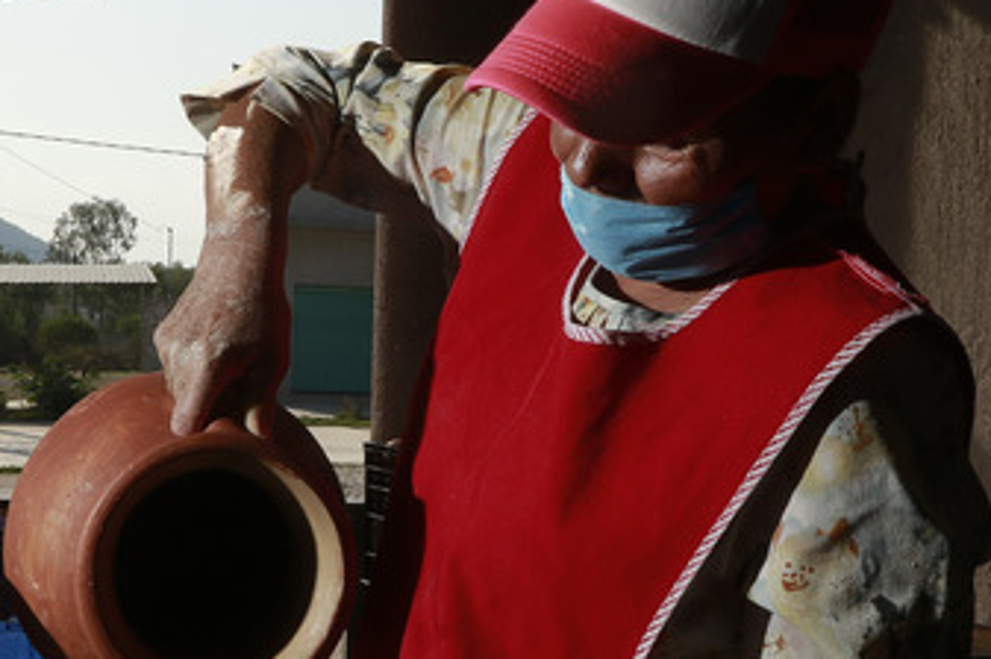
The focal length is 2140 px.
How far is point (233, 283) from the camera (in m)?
1.35
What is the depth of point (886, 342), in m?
1.16
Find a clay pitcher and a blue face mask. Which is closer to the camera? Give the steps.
Clay pitcher: pixel (180, 554), depth ≈ 140.7 cm
Blue face mask: pixel (668, 233), depth ≈ 122.5 cm
Comparison: 122.5 < 140.7
Closer: blue face mask
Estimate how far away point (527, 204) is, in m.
1.39
